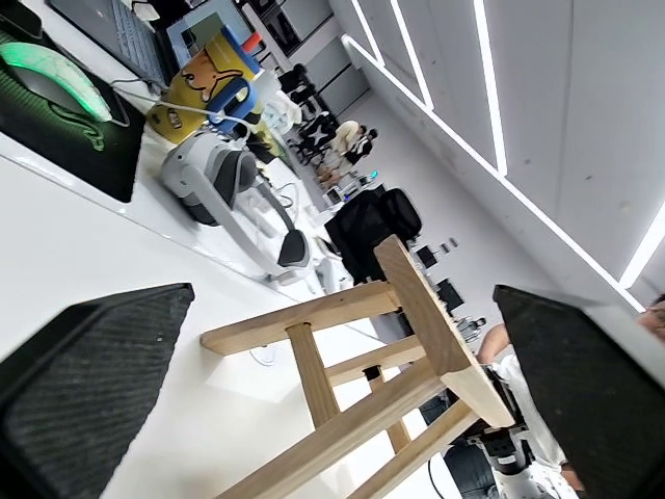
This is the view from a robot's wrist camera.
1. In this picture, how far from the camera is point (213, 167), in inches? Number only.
18.7
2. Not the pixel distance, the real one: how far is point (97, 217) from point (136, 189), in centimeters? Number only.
10.2
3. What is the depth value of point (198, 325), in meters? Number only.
0.368
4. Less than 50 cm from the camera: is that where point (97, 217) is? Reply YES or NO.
YES
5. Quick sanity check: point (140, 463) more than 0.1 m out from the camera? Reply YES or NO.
YES
